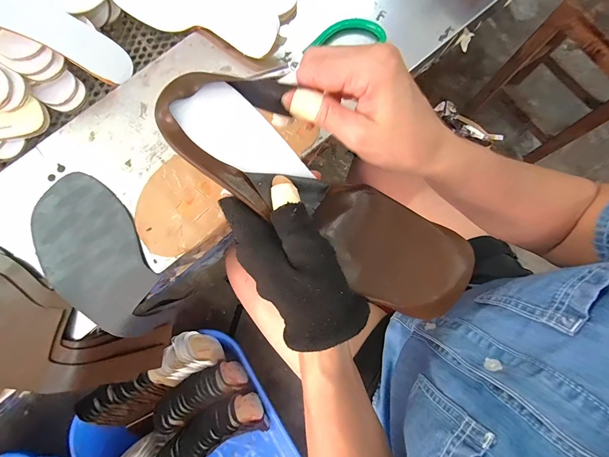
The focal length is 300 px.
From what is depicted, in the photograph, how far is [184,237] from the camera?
1.153 ft

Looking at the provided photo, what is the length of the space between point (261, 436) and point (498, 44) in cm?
170.0

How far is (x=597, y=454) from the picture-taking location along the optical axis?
15.2 cm

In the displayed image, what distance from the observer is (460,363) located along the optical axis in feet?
0.758

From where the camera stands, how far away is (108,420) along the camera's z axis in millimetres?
785

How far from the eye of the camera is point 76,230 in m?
0.353

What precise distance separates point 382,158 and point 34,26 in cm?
42.7

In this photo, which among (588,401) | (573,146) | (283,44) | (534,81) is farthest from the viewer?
(534,81)

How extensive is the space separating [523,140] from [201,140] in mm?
1340

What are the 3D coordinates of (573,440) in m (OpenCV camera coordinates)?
(0.145, 0.114, 0.160)

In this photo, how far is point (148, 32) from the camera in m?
0.436

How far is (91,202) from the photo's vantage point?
362 millimetres

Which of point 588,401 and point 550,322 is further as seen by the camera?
point 550,322

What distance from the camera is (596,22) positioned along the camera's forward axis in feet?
2.205

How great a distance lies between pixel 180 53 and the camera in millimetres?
398

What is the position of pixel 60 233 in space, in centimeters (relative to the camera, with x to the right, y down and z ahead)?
(-28.8, 0.5, 35.2)

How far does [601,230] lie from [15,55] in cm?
62.8

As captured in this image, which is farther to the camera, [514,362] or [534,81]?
[534,81]

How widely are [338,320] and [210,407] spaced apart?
73.2cm

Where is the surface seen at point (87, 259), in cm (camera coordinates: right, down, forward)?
(-24.8, 3.5, 34.1)

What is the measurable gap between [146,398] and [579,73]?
1765 millimetres

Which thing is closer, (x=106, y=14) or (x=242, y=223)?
(x=242, y=223)

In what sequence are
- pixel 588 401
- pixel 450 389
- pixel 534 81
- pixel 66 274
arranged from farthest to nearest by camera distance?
1. pixel 534 81
2. pixel 66 274
3. pixel 450 389
4. pixel 588 401
